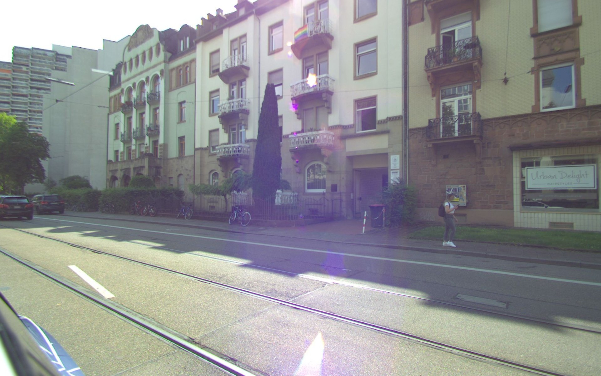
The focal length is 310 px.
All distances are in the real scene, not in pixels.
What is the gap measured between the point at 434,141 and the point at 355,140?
4.79 metres

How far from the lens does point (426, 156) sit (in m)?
16.7

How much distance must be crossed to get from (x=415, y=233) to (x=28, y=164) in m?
56.6

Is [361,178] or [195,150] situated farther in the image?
[195,150]

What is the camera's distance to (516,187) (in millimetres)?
14210

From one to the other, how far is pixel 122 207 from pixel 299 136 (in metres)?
15.8

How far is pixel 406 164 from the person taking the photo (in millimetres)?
17310

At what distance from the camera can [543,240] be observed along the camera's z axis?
30.8ft

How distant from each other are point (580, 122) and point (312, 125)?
13552mm

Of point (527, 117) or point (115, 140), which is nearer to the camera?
point (527, 117)

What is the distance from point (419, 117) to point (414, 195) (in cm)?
429

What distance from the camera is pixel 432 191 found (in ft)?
54.1

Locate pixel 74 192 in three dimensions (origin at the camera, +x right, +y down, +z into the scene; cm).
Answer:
(-2275, 60, 3205)

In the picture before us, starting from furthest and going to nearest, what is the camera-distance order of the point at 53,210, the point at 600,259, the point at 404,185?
the point at 53,210, the point at 404,185, the point at 600,259

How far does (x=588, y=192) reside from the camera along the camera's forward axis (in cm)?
1539

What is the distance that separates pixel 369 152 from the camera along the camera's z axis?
1847cm

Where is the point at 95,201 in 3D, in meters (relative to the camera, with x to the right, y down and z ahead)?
(-19.47, 1.40, 30.26)

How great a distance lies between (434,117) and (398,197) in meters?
4.97

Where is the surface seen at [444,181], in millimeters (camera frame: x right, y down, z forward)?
(7686, -271, 16133)

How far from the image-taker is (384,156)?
1884 cm

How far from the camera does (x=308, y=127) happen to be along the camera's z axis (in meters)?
21.4

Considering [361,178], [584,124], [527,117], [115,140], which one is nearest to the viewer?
[584,124]

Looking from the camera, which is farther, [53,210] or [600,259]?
[53,210]
